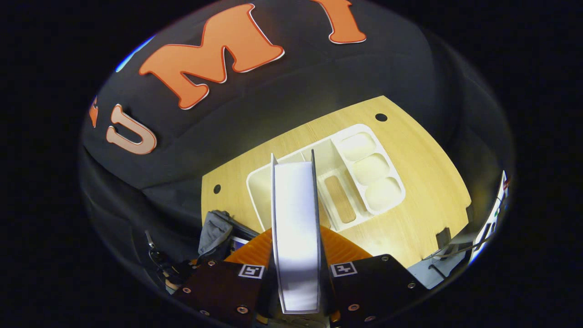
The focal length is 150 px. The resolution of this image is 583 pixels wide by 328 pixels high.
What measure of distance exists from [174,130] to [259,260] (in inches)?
22.32

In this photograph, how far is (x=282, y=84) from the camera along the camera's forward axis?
1.273ft

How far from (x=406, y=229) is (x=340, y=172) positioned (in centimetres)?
32.2

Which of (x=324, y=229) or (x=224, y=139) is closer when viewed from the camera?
(x=324, y=229)

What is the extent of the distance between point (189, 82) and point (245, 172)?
49.4 centimetres

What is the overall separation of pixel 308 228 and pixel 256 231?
0.462 m

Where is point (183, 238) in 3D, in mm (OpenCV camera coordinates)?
(-757, 560, 665)

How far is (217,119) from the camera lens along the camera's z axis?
437mm

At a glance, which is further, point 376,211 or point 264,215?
point 264,215

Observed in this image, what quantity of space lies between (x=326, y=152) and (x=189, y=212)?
39.87 inches

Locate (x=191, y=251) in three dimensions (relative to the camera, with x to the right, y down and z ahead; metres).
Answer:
(-0.697, 0.654, 0.640)

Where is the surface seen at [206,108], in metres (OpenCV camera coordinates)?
(-0.281, -0.219, 0.372)

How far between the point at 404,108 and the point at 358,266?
0.840 metres

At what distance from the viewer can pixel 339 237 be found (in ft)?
0.367

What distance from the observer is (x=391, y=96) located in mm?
536

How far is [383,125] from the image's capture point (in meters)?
0.495

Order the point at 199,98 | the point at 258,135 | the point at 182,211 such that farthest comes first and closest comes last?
the point at 182,211
the point at 258,135
the point at 199,98

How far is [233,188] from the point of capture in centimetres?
62.6

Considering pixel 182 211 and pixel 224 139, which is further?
pixel 182 211

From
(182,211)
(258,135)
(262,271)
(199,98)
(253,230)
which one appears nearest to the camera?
(262,271)

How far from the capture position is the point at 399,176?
38.9cm

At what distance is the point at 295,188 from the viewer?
12.6 centimetres

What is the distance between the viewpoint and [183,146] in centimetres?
48.3
